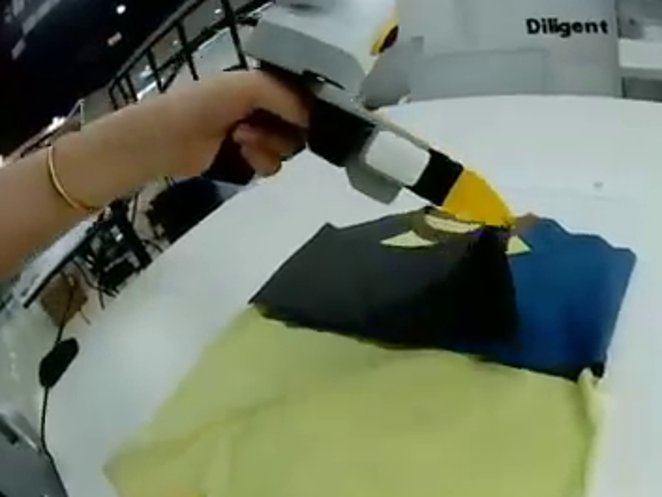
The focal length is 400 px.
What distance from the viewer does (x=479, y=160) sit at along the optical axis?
57.0 centimetres

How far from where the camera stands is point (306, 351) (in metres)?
0.33

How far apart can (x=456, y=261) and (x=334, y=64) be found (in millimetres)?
227

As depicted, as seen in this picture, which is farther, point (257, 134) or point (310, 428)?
point (310, 428)

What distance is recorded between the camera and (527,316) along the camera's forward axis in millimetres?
262

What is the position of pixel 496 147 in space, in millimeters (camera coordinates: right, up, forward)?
(261, 178, 603)

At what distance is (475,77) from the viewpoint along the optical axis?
1069mm

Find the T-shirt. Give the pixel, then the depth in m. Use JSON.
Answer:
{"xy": [430, 424], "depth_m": 0.222}

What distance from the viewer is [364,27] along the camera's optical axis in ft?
0.62

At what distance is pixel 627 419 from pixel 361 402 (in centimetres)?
17.8

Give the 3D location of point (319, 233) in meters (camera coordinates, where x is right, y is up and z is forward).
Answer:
(-0.014, 0.019, 0.500)

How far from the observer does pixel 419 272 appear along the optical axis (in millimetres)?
359

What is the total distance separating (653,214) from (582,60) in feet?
7.58

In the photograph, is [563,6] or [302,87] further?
[563,6]

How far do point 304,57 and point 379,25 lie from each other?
0.04 metres

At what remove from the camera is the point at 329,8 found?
0.618 feet

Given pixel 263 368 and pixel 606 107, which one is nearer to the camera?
pixel 263 368

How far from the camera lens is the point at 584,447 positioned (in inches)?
6.47
